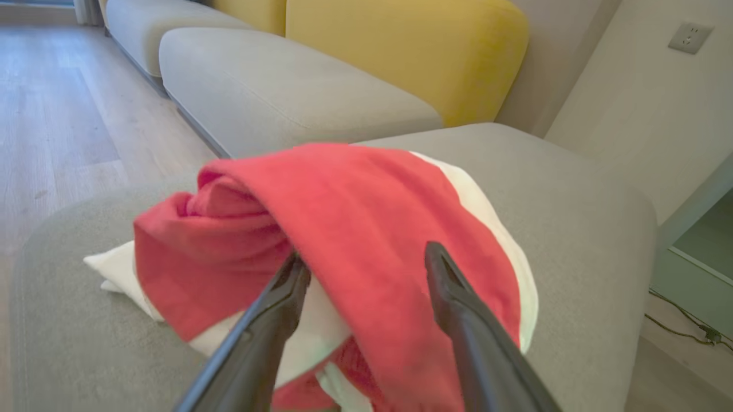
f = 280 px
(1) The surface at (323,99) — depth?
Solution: 71.3 cm
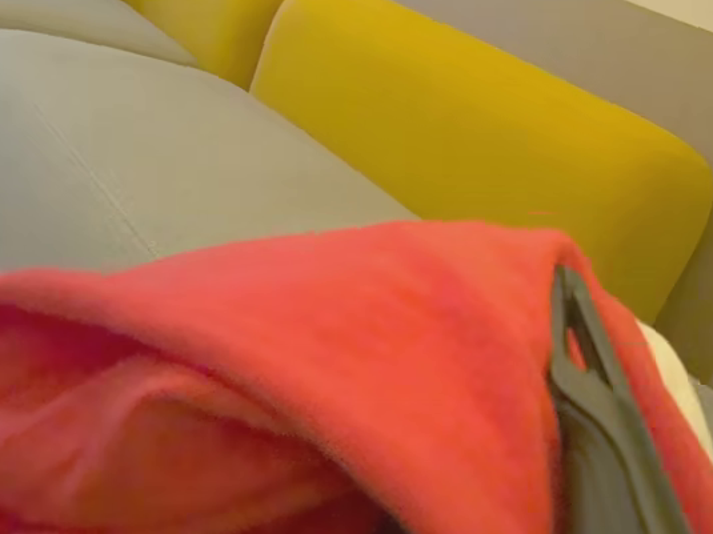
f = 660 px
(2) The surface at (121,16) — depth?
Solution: 173.8 cm
